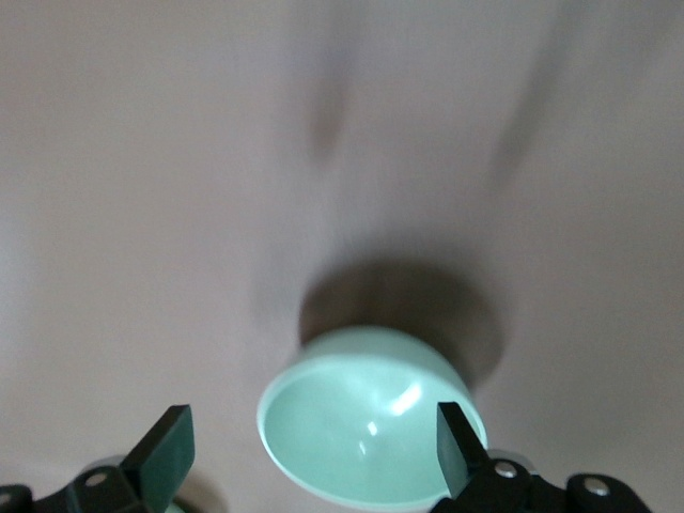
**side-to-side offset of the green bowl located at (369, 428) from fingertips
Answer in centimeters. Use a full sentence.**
Centering the tool tip on the green bowl located at (369, 428) calls for a sideways translation of 2.9cm to the right.

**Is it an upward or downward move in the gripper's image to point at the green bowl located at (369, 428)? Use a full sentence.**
The gripper, to aim squarely at the green bowl located at (369, 428), must move in the image down.

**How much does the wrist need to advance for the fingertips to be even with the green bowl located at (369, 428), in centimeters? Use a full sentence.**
Ignoring sideways offset, the green bowl located at (369, 428) is ahead of the fingertips along the approach axis by 12.1cm.

